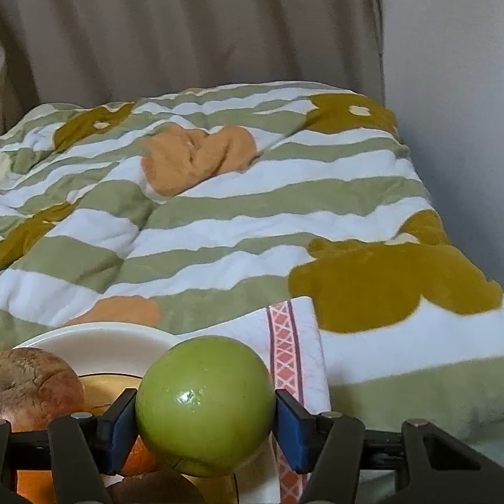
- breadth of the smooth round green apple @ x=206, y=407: 4.7 centimetres.
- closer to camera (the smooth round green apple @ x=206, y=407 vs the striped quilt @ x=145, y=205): The smooth round green apple.
